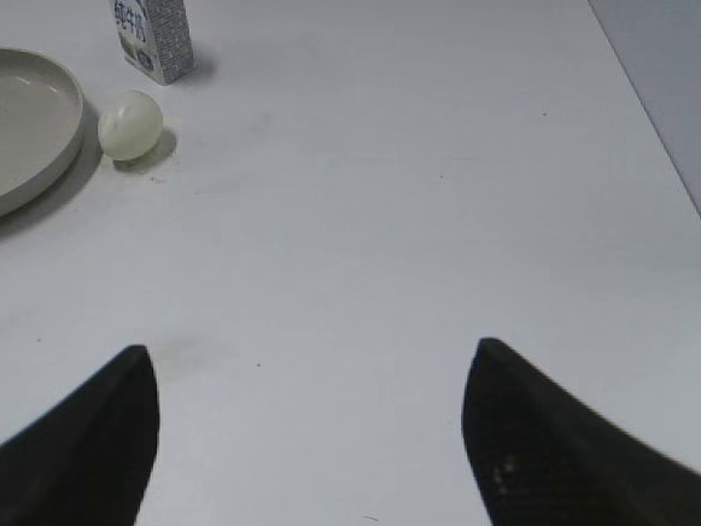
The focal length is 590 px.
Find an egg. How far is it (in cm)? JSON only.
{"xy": [130, 127], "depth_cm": 45.1}
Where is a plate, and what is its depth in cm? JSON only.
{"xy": [46, 169], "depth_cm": 44.4}
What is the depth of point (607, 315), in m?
0.390
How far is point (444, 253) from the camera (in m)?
0.427
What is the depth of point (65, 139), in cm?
48.7
